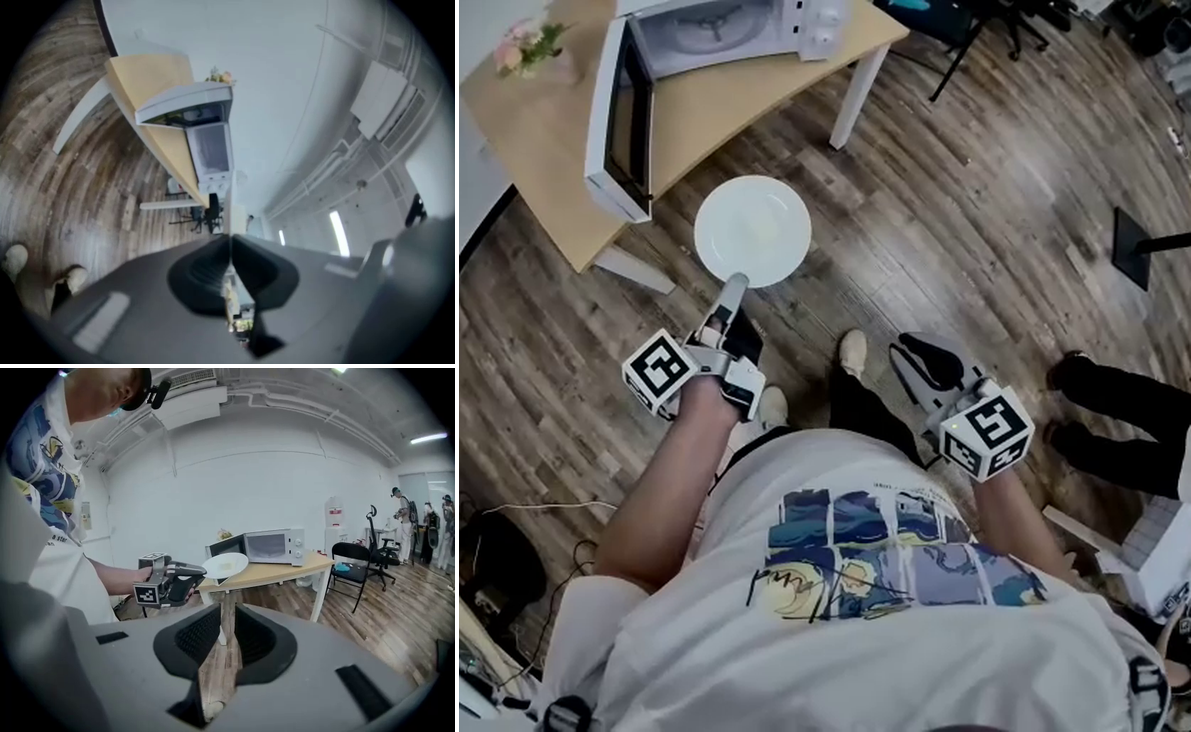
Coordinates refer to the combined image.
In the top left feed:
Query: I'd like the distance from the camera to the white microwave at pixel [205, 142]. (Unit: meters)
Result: about 0.579 m
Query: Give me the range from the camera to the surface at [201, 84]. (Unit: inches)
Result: about 6.9 in
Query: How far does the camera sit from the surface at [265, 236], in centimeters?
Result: about 481.8 cm
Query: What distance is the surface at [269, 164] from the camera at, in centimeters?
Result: about 213.7 cm
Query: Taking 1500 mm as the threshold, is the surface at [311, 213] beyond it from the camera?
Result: yes
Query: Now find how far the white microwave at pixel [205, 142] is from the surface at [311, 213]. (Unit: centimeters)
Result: about 414.9 cm
